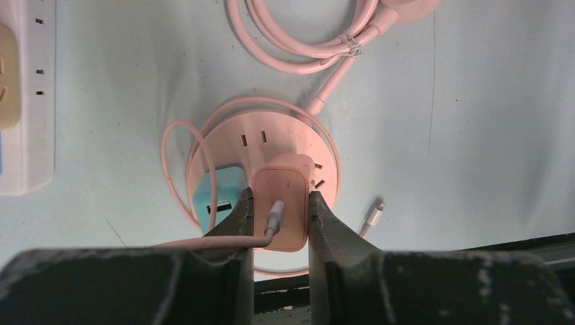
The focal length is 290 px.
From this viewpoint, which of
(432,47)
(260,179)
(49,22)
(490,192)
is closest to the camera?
(260,179)

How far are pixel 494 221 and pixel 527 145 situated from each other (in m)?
0.07

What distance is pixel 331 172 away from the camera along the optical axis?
7.89 inches

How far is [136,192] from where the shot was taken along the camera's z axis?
0.22 meters

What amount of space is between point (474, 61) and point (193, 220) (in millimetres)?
246

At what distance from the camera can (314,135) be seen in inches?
7.56

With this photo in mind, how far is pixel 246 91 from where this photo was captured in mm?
208

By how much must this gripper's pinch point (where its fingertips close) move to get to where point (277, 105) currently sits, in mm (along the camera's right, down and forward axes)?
(-7, -61, 63)

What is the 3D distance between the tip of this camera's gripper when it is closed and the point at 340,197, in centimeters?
9.7

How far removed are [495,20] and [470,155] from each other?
10.2 centimetres

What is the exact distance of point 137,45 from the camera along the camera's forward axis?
0.635 feet

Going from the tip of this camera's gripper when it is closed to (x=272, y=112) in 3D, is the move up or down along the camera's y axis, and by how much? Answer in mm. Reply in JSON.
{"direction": "up", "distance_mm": 51}

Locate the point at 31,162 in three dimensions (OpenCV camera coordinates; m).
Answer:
(-0.163, 0.000, 0.182)

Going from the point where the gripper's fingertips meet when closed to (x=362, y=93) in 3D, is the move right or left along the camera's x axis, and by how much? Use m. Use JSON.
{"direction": "right", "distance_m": 0.056}

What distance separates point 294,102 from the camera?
21.3 centimetres

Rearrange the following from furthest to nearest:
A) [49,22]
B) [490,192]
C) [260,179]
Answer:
1. [490,192]
2. [49,22]
3. [260,179]

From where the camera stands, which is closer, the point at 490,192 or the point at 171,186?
the point at 171,186

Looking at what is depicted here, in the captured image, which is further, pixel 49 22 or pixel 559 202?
pixel 559 202

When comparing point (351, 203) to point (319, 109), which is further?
point (351, 203)

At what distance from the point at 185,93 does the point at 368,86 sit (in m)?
0.13

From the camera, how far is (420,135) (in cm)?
22.9

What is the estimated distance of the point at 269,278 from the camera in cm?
5.7

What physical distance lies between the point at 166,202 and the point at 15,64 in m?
0.12

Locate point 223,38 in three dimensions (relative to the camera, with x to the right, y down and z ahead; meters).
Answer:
(-0.045, -0.084, 0.198)

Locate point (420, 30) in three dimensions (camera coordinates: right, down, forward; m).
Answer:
(0.095, -0.096, 0.209)

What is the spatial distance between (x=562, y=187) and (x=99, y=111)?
0.38m

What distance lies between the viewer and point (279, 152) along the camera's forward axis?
0.627 ft
